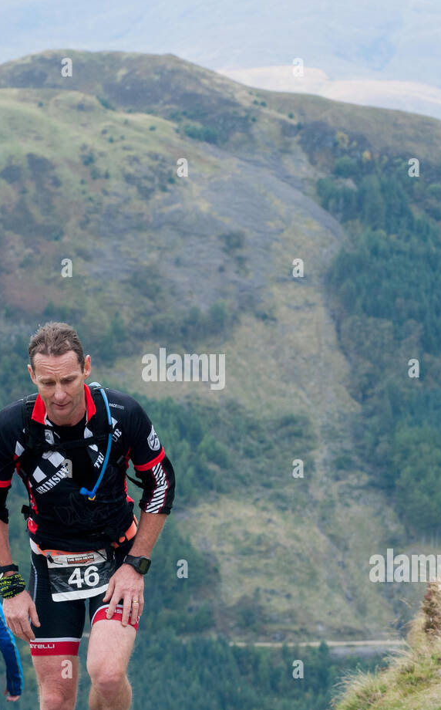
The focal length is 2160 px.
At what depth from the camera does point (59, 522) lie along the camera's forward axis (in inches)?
448

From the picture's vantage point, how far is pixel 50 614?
1166cm

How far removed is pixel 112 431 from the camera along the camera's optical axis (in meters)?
11.1

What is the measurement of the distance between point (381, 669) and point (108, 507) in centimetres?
1506

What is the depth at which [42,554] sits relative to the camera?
11.6m

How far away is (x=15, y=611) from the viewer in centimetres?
1141

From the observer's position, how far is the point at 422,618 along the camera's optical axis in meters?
24.7

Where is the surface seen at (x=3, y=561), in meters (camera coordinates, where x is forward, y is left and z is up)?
(11.70, 1.18, -1.12)

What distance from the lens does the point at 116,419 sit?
36.4ft

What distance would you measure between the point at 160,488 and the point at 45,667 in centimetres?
115

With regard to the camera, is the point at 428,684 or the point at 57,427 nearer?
the point at 57,427

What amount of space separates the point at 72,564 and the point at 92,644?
521mm

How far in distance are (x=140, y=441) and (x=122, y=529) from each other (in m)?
0.63

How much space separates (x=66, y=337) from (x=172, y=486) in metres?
1.53

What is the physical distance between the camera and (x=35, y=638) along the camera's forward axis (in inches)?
455

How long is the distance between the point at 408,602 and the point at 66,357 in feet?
72.5

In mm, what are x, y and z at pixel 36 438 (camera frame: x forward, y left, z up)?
(10948, 933, -425)

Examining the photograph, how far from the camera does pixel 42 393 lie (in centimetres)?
1063

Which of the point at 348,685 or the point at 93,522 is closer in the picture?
the point at 93,522

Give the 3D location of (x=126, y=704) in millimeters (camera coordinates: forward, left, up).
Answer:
(11593, 509, -1884)

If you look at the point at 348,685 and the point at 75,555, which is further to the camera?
the point at 348,685
